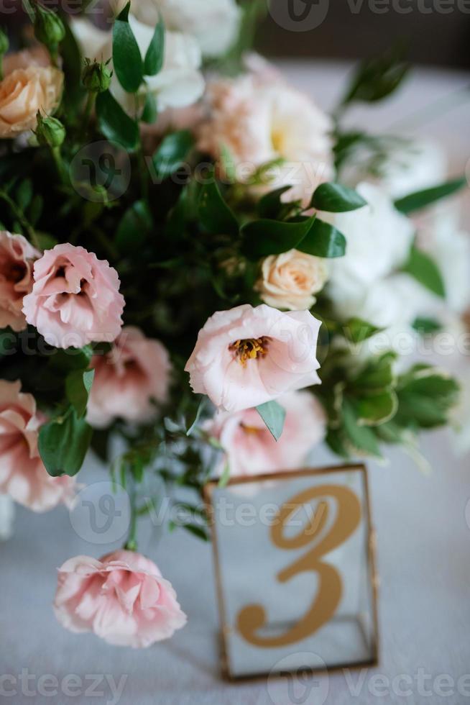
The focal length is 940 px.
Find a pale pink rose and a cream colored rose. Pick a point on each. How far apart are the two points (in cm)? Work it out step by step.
Pale pink rose: pixel (254, 355), depth ≈ 55.6 cm
Cream colored rose: pixel (292, 280), depth ≈ 58.9 cm
Gap across the image ≈ 5.3 cm
Depth gap = 58.9 - 55.6 = 3.3 cm
Straight-line distance = sqrt(gap across the image^2 + depth gap^2) = sqrt(5.3^2 + 3.3^2) = 6.2 cm
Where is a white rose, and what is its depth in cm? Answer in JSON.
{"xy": [269, 133], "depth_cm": 71.9}
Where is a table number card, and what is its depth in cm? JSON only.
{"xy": [295, 570], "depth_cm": 67.0}
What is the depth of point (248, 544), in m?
0.684
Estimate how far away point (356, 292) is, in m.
0.683
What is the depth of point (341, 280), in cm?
68.0
